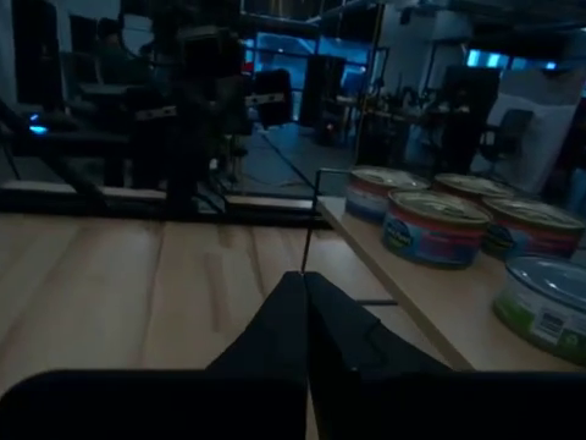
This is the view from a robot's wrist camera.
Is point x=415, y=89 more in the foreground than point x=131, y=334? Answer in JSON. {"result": false}
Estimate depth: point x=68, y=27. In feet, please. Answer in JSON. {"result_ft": 8.6}
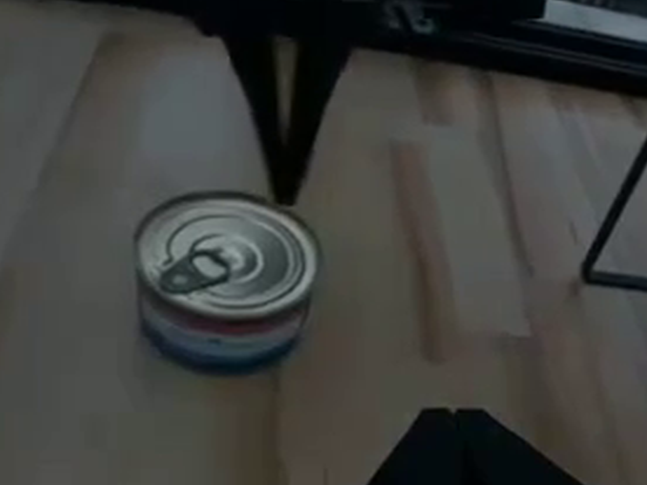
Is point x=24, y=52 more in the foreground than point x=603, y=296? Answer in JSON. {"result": false}
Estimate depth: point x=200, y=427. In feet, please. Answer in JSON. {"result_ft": 1.1}
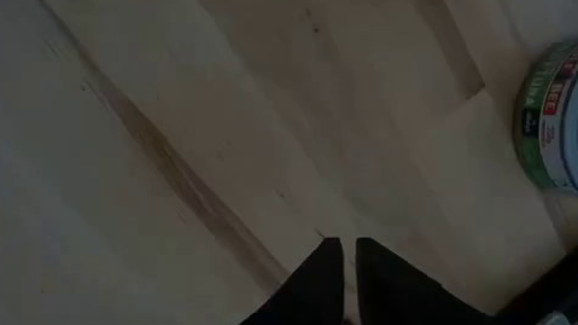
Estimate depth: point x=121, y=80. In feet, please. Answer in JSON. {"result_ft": 0.5}
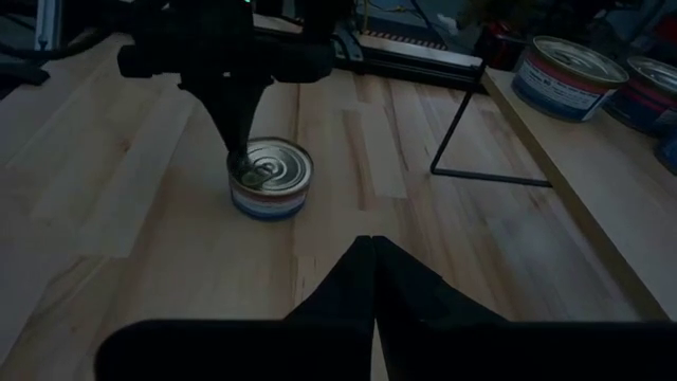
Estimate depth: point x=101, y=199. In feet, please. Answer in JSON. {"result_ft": 1.0}
